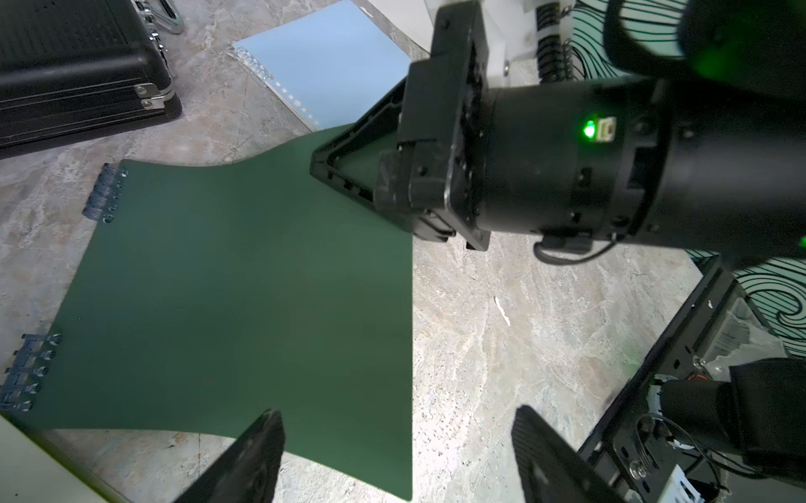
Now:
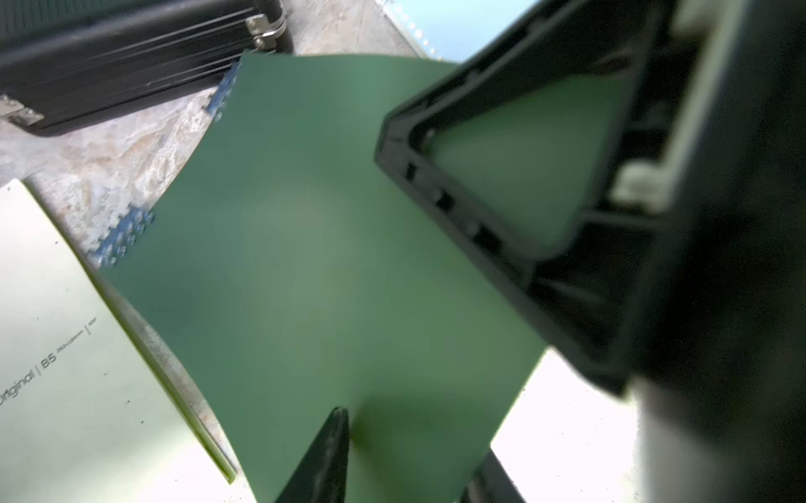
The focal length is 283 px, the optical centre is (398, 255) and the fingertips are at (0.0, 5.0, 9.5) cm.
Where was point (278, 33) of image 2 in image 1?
[166, 98]
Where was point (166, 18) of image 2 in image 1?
[44, 80]
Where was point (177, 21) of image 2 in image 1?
[57, 83]
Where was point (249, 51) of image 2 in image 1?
[136, 111]
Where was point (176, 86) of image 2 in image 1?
[44, 138]
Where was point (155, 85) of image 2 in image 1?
[20, 137]
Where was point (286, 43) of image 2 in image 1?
[175, 105]
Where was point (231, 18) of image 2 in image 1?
[118, 84]
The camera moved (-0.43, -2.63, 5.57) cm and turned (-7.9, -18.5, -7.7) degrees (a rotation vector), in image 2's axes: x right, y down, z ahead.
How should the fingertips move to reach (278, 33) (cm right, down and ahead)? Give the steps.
Same point in image 1: (166, 98)
Lens distortion: small
Without the rotation = (166, 98) rotated by (7.9, 18.5, 7.7) degrees = (299, 54)
Shift in x = 299 - 278 = 21 px
Pixels from centre = 299 - 398 = -99 px
Depth = (focal length × move right - pixels from centre × move ahead) / shift = (283 × (-0.43) - (-99) × 5.57) / 21 = (-121.69 - (-551.43)) / 21 = 429.74 / 21 = 20.5 cm
Right of the camera ≈ -8.7 cm
Down from the camera ≈ -15.2 cm
From the fingertips = (right, down, depth) - fingertips = (-8.7, -15.2, 20.5) - (0.0, 5.0, 9.5) = (-8.7, -20.2, 11.0) cm
If I closed now, would that point be between the fingertips? no
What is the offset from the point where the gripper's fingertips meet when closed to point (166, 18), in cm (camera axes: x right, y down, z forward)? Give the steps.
Same point in image 1: (44, 80)
Lens distortion: small
Without the rotation = (44, 80) rotated by (7.9, 18.5, 7.7) degrees = (217, 44)
Shift in x = 217 - 166 = 51 px
Pixels from centre = 217 - 398 = -181 px
Depth = (focal length × move right - pixels from centre × move ahead) / shift = (283 × (-0.43) - (-181) × 5.57) / 51 = (-121.69 - (-1008.17)) / 51 = 886.48 / 51 = 17.4 cm
Right of the camera ≈ -14.3 cm
Down from the camera ≈ -13.8 cm
From the fingertips = (right, down, depth) - fingertips = (-14.3, -13.8, 17.4) - (0.0, 5.0, 9.5) = (-14.3, -18.8, 7.9) cm
If I closed now, would that point be between the fingertips? no
